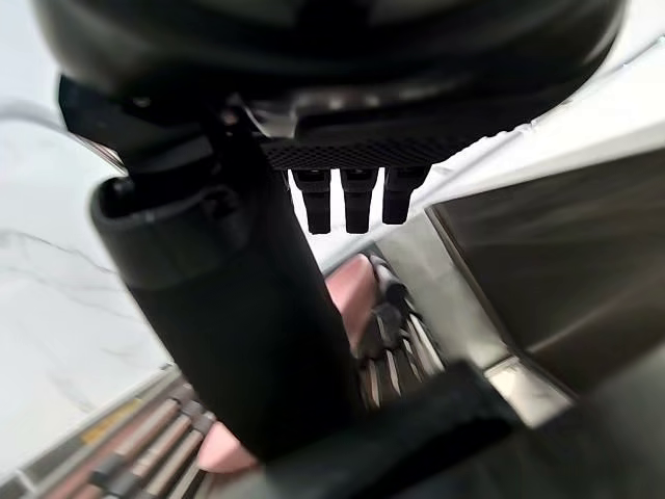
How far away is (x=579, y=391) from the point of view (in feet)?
0.816

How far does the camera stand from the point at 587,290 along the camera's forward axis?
19.6cm

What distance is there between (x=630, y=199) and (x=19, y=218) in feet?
2.567

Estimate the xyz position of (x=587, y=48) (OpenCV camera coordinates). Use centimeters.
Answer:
(3.8, -3.1, 4.6)

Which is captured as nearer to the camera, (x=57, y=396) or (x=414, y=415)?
(x=414, y=415)

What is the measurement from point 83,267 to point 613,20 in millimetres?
678

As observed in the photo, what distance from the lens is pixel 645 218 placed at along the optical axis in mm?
149

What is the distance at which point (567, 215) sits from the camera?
7.08 inches

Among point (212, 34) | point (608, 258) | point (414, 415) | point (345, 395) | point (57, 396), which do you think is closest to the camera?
point (212, 34)

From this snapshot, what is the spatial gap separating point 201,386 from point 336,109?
61mm

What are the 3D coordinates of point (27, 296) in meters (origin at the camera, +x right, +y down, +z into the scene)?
(-0.546, 0.072, 0.540)

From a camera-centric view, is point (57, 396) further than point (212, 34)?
Yes

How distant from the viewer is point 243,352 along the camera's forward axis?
65 mm

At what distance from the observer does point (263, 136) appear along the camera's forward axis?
0.060 metres

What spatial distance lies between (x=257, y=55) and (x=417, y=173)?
0.072m

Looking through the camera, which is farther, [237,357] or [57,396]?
[57,396]

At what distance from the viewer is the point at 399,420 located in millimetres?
61

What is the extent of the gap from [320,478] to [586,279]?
20.7cm

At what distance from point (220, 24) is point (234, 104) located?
0.012 meters

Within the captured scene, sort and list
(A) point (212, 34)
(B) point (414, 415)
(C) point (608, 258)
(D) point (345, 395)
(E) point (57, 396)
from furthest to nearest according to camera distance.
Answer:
(E) point (57, 396) > (C) point (608, 258) > (D) point (345, 395) > (B) point (414, 415) > (A) point (212, 34)

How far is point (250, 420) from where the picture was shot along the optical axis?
0.237ft

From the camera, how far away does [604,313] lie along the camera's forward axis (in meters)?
0.196

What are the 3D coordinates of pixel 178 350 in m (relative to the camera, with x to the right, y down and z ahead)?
(-0.032, 0.019, 0.062)
